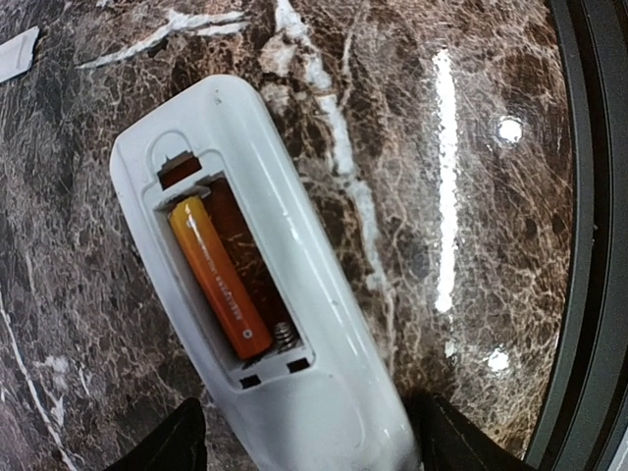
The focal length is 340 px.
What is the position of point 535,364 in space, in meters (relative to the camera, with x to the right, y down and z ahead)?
(0.077, 0.043, 0.089)

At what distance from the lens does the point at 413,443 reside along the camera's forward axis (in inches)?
3.25

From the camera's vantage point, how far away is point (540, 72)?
83 millimetres

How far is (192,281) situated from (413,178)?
66 millimetres

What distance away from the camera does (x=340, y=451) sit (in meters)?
0.078

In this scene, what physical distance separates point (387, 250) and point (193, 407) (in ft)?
0.235

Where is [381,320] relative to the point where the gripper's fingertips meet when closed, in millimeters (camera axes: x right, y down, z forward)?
(20, -30, 2)

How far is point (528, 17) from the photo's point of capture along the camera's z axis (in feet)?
0.266

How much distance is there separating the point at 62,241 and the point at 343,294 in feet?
0.352

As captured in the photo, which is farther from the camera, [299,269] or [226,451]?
[226,451]

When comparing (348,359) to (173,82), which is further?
(173,82)

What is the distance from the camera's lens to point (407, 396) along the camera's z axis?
3.74 inches

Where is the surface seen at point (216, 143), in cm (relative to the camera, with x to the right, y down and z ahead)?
(-2.1, -2.2, 7.6)

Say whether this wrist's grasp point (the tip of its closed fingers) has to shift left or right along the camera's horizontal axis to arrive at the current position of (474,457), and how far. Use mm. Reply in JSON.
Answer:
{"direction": "right", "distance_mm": 34}

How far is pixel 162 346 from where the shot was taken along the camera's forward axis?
4.08 inches

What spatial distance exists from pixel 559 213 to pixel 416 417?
80 millimetres

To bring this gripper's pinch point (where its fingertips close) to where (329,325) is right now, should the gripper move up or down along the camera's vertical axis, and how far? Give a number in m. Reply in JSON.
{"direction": "up", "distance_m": 0.033}

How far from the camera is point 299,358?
7.7 cm

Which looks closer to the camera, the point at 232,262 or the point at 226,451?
the point at 232,262

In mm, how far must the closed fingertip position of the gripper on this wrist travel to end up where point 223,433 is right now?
37

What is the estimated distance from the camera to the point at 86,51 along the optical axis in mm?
101

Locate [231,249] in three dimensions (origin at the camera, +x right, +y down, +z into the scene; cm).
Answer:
(-1.9, 0.3, 8.4)

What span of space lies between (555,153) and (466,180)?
3.5 centimetres

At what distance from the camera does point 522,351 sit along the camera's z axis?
0.090 meters

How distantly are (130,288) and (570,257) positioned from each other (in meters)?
0.148
